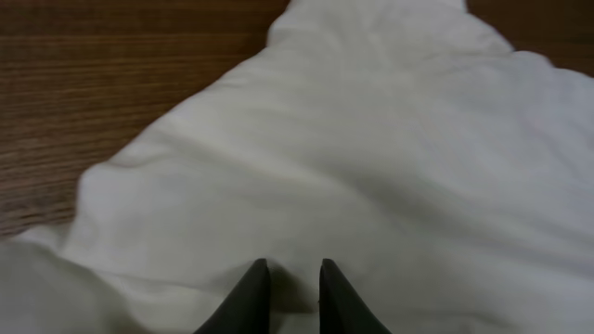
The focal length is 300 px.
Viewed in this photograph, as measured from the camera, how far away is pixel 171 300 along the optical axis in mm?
108

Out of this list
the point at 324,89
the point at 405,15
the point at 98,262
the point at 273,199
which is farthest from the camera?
the point at 405,15

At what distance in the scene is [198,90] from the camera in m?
0.137

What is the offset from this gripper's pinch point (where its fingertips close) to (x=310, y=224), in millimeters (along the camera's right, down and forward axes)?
(6, -9, 35)

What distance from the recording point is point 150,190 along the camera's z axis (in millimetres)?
116

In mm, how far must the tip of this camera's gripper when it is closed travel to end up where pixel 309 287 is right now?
30

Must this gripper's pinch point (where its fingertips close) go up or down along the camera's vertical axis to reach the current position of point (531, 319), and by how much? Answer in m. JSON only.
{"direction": "down", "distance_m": 0.040}

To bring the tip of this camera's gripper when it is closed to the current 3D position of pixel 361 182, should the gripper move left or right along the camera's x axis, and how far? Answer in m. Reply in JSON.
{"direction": "right", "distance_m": 0.031}

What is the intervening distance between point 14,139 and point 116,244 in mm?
55

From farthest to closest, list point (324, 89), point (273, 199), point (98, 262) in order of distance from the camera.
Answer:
point (324, 89)
point (273, 199)
point (98, 262)

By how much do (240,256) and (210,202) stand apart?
0.081ft

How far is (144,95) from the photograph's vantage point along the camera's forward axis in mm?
129

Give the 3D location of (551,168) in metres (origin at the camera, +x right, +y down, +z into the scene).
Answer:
(0.151, 0.001, 0.177)

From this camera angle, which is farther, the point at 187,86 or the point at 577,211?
the point at 577,211

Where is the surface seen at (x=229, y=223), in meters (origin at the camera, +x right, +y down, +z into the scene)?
(-0.028, 0.023, 0.122)

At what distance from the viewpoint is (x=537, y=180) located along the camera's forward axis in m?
0.171

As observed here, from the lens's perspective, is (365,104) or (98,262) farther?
(365,104)

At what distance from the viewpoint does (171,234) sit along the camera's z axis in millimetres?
115

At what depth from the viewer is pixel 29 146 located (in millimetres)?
111

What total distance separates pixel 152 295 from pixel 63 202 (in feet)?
0.153

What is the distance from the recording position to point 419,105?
165 mm

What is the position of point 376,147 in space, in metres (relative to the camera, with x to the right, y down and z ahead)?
(0.039, -0.010, 0.151)

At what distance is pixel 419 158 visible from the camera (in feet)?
0.509

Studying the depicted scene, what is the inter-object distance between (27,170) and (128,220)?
40mm

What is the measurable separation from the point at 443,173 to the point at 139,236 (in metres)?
0.143

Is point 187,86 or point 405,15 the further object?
point 405,15

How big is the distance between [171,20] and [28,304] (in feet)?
0.418
